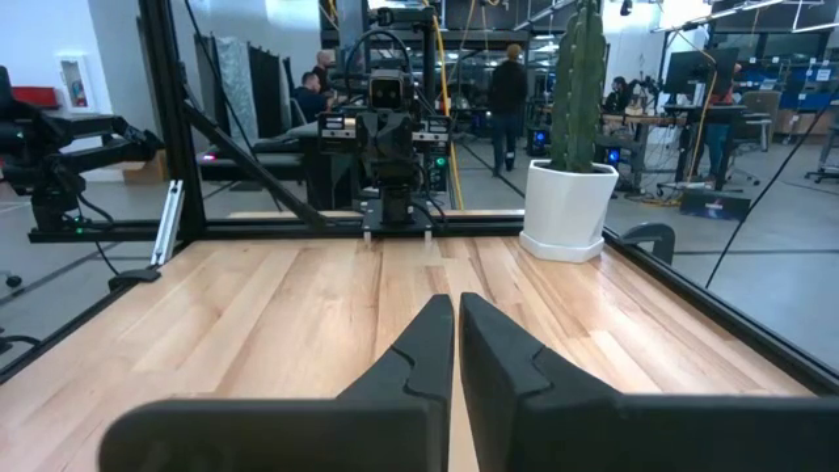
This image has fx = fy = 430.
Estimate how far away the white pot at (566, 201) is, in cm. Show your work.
True size ≈ 13.6 cm
Opposite edges: (561, 260), (573, 173)
Size in pixels = √((573 − 561)² + (260 − 173)²) = 88 px
Distance = focal length × true size ÷ size in pixels = 430 × 13.6 ÷ 88 = 66.5 cm
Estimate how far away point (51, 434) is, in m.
0.33
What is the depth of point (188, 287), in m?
0.57
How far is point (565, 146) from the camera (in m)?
0.64
